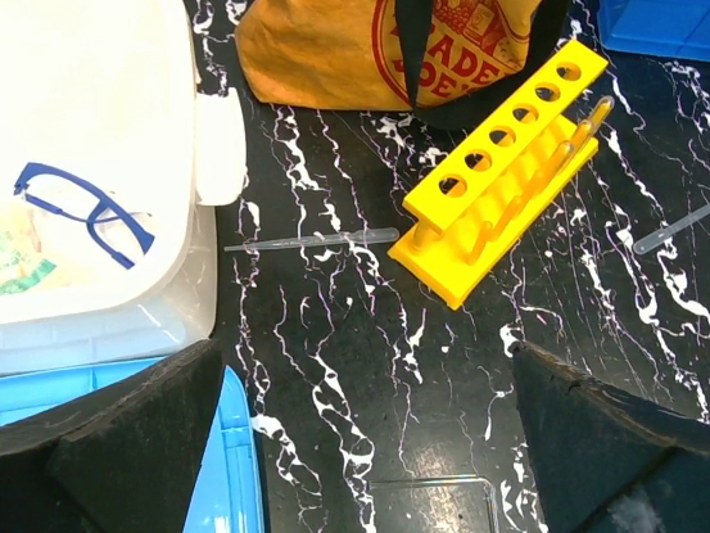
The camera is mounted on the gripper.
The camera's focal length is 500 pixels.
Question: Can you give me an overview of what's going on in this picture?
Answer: A gripper is held over a black surface with white marble-like veins, where a yellow test tube rack sits among a couple of clear plastic pipettes. A white tub with blue-framed glasses is on the left, with a blue tray below it, and an orange bag with black straps is at the top. Part of another blue container shows in the top right corner.

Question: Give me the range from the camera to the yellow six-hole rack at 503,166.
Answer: Approximately 0.384 m.

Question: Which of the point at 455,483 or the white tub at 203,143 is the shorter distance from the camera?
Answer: The white tub.

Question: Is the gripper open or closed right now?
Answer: The gripper is open, with its two jaws spread well apart.

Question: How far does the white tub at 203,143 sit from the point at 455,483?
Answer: Approximately 0.301 m.

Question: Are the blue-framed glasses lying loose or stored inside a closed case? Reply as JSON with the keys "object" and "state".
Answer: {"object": "blue-framed glasses", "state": "lying loose"}

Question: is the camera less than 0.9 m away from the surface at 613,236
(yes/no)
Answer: Yes.

